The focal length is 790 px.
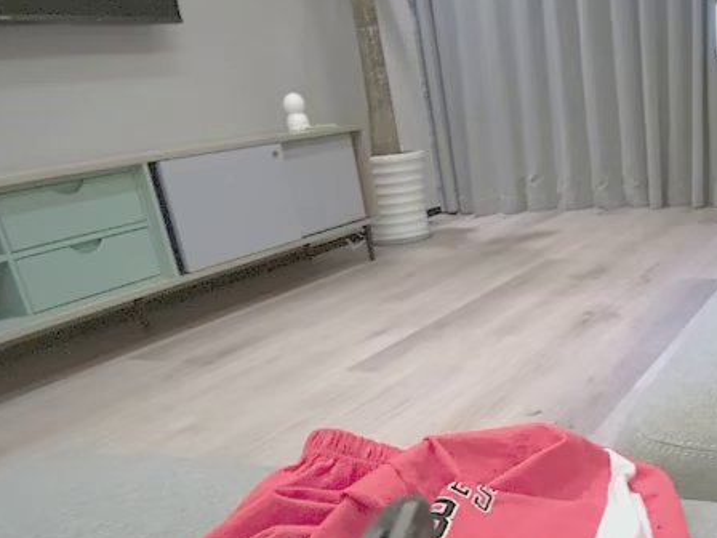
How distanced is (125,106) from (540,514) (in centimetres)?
275.3

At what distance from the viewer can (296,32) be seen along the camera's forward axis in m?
3.525

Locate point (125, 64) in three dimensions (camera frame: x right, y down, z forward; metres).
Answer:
(-0.683, -0.600, 2.911)

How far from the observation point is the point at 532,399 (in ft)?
5.079

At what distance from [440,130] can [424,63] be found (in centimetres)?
30.8

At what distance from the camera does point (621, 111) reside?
142.81 inches

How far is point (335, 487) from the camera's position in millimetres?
381

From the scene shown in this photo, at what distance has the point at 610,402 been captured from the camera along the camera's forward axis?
1.455 m

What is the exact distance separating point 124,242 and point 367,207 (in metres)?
1.068

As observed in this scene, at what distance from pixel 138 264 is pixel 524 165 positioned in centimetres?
209.9

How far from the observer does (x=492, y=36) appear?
393.1 centimetres

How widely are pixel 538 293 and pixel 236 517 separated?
6.778ft

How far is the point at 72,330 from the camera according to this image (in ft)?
8.856

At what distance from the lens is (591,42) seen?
3657 millimetres

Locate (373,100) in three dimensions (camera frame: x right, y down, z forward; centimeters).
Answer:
(8.1, -66.8, 354.4)

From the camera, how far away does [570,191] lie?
3.840m

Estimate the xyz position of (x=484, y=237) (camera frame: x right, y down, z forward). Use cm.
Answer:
(51.5, -13.8, 341.6)

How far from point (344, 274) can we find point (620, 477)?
8.815ft
